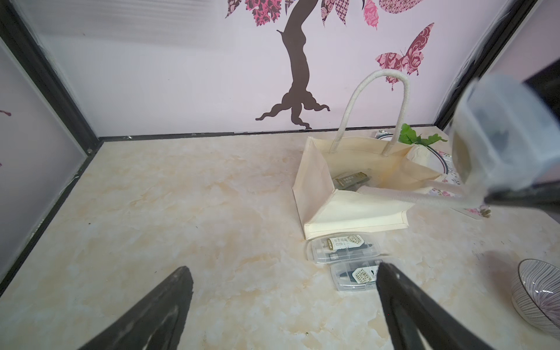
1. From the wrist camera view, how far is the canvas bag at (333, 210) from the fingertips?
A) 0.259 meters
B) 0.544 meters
A
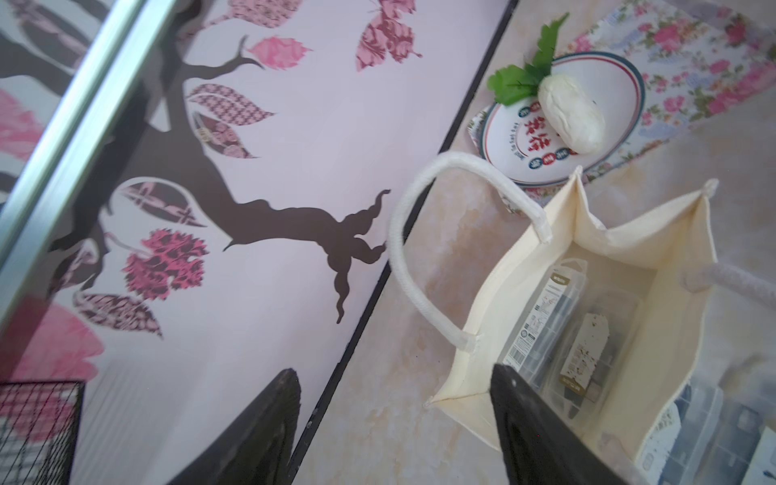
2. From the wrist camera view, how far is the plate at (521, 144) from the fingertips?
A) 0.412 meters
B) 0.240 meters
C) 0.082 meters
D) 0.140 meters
A
